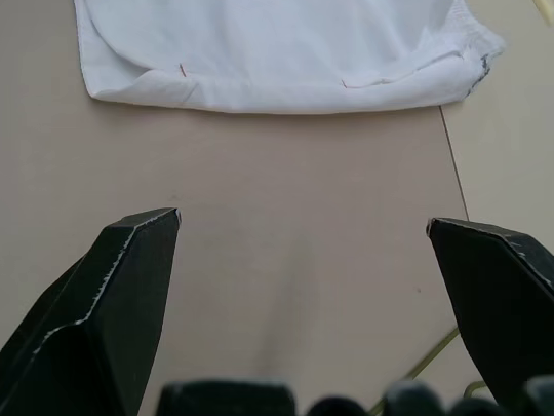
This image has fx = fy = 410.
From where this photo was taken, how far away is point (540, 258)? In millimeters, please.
The depth is 67 millimeters.
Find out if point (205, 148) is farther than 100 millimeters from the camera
yes
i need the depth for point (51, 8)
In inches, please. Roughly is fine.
Roughly 8 inches.
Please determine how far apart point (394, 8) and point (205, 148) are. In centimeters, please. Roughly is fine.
roughly 23 centimeters
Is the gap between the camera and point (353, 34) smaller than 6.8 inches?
no
